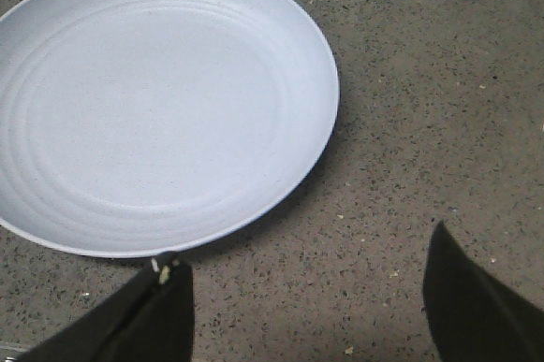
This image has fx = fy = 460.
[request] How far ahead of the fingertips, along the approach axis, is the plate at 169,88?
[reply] I'd say 8.4 in.
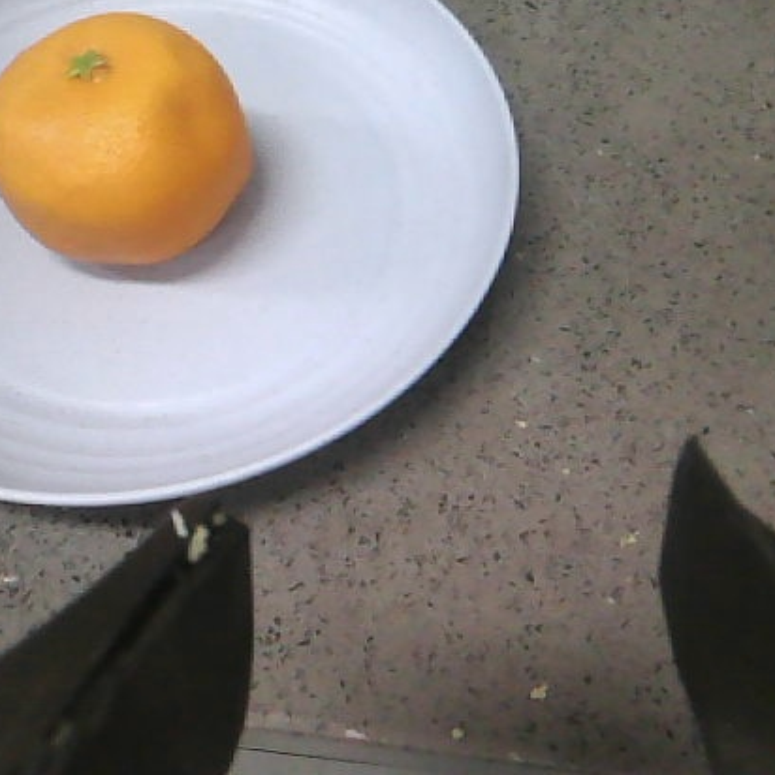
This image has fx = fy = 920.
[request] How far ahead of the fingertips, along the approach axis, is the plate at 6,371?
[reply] I'd say 5.9 in.
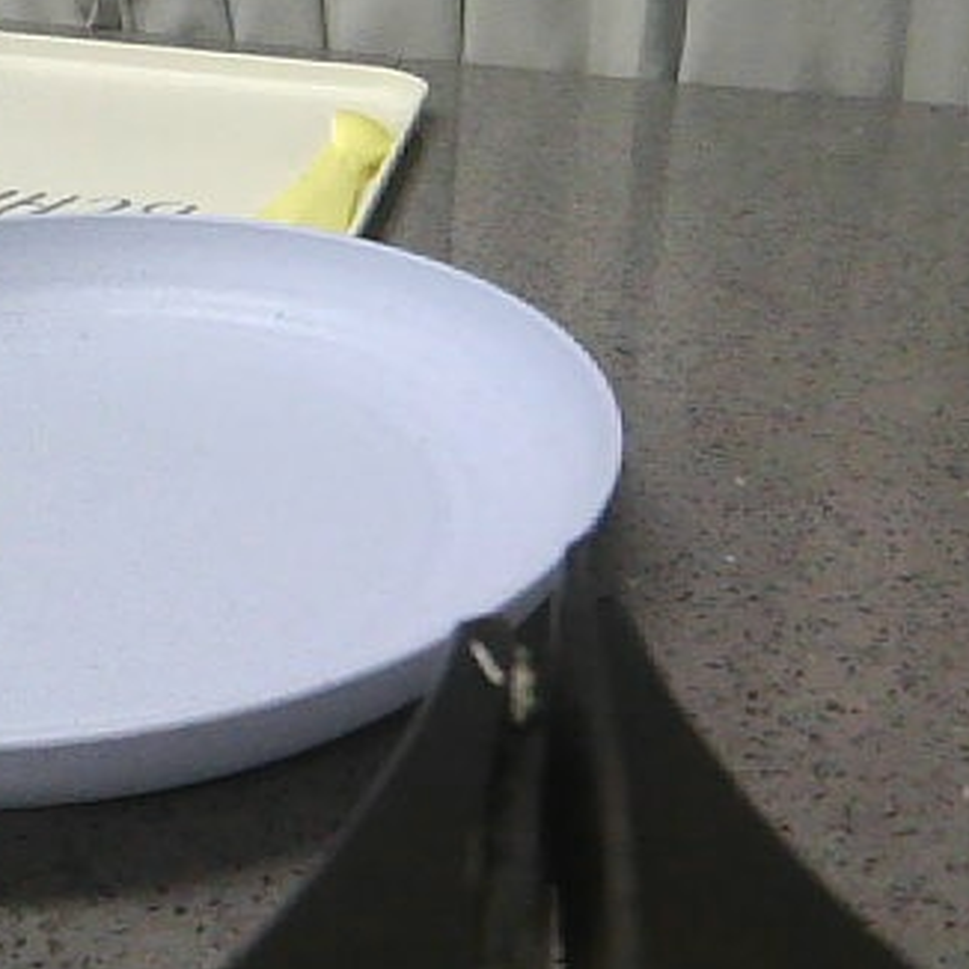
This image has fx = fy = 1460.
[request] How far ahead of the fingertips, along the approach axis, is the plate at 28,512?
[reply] I'd say 7.3 in.
